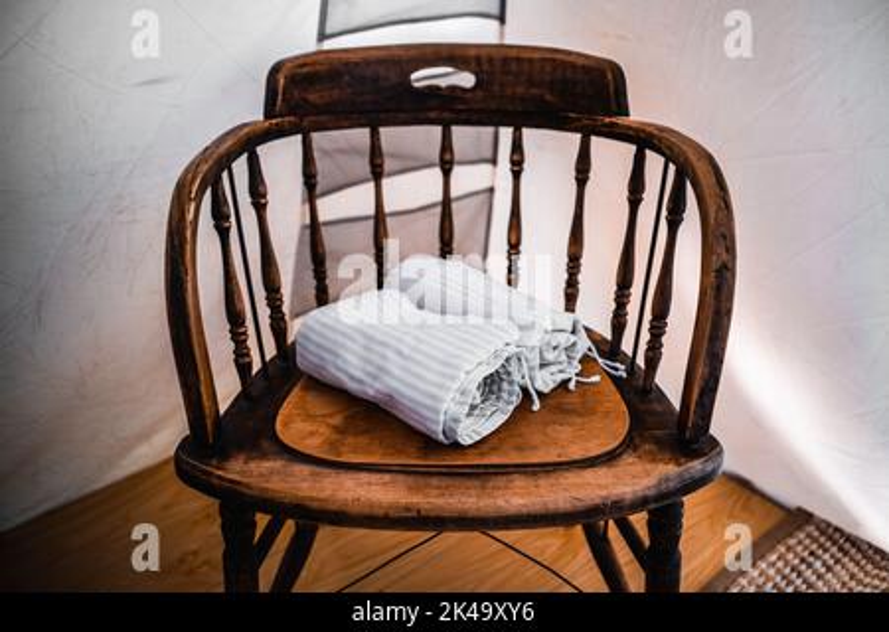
Does the wooden chair @ x=439, y=490 measure less than 1000 mm from side to side?
yes

How far does the wooden chair seat @ x=445, y=492 extend at its longest?
close to 473 mm

real length of the dark wood chair back @ x=447, y=107?
Looks like 598 mm.

Work out how far the chair spindle @ x=664, y=283 is from the camera's viewpoint.
About 1075 mm.

